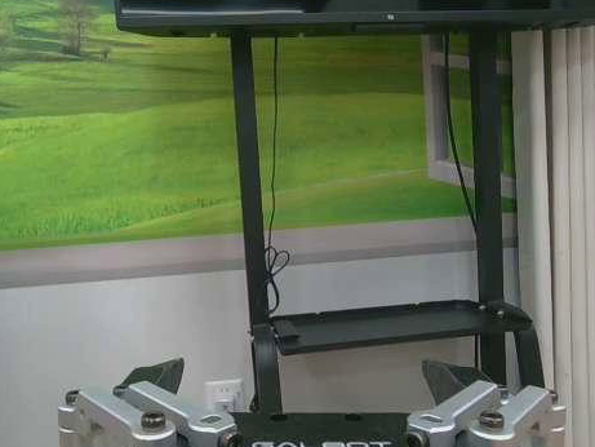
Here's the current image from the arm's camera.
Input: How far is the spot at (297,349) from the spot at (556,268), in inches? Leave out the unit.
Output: 24.4
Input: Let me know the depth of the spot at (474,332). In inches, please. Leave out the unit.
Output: 36.5
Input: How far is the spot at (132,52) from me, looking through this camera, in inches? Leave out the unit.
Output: 44.0
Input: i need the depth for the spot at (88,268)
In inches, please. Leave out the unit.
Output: 44.0
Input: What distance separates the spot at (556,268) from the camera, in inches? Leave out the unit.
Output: 43.6
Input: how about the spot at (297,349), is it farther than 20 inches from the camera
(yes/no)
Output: yes
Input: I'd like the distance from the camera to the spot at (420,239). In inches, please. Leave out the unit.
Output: 47.8
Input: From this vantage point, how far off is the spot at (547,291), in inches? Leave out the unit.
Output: 43.9
